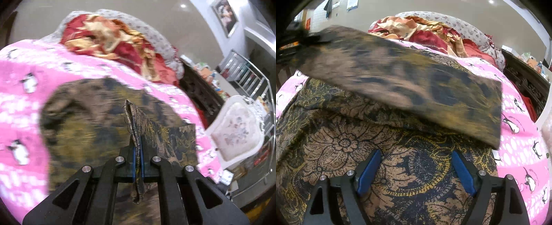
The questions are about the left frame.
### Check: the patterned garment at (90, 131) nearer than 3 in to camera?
no

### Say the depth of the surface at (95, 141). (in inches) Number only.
6.8

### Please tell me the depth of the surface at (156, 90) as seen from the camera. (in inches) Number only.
18.2

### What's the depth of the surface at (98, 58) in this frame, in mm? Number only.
314

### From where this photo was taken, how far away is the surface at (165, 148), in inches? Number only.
7.2

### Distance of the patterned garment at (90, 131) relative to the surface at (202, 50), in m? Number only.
1.894

